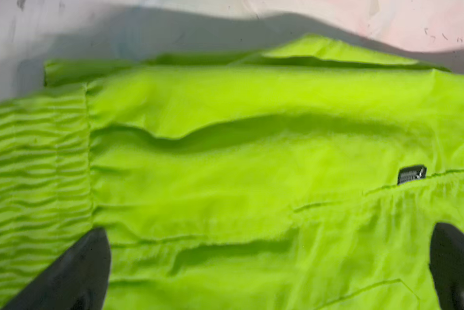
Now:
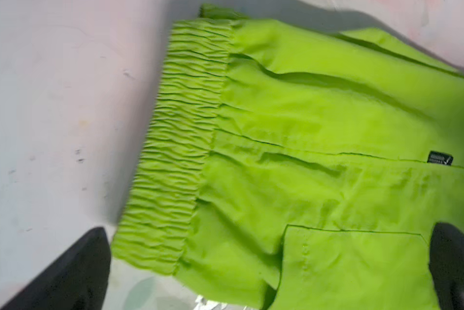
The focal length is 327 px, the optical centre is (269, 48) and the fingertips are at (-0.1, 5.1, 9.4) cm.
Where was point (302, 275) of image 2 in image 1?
out of view
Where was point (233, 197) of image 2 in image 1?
out of view
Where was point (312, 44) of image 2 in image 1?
[216, 85]
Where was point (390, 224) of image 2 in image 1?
[364, 279]
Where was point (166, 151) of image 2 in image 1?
out of view
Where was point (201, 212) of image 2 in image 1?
out of view
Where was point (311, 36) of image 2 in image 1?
[213, 75]
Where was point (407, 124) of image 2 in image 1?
[365, 150]
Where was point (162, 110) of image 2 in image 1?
out of view
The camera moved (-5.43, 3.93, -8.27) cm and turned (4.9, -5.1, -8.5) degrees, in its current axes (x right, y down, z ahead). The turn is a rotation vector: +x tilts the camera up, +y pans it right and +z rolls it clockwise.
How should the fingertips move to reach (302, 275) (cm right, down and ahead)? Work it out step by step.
Match in image 1: out of view, so can't triangulate
Depth by eye ≈ 26.7 cm
Right of the camera ≈ 2.8 cm
Down from the camera ≈ 17.1 cm
From the fingertips = (right, down, depth) - fingertips = (2.8, 17.1, 26.7) - (-0.1, 5.1, 9.4) = (2.9, 12.0, 17.3) cm
Would closing now pinch that exact spot? no
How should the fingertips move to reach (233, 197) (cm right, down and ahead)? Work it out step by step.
Match in image 1: out of view, so can't triangulate
Depth by eye ≈ 25.9 cm
Right of the camera ≈ -2.7 cm
Down from the camera ≈ 10.9 cm
From the fingertips = (right, down, depth) - fingertips = (-2.7, 10.9, 25.9) - (-0.1, 5.1, 9.4) = (-2.6, 5.8, 16.5) cm
Would closing now pinch that exact spot? no
